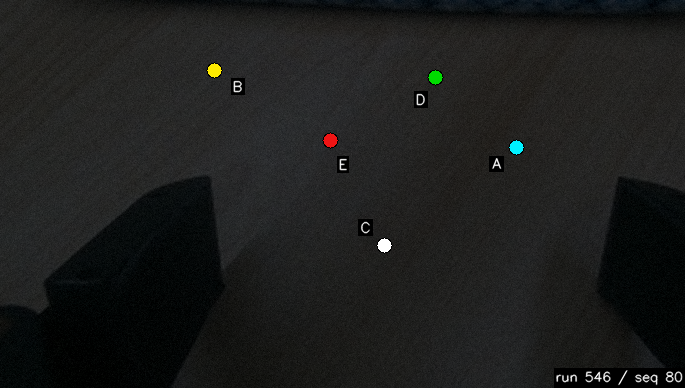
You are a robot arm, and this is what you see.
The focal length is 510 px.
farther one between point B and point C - point B
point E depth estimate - 120 mm
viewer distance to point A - 117 mm
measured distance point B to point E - 37 mm
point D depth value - 127 mm
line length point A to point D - 27 mm
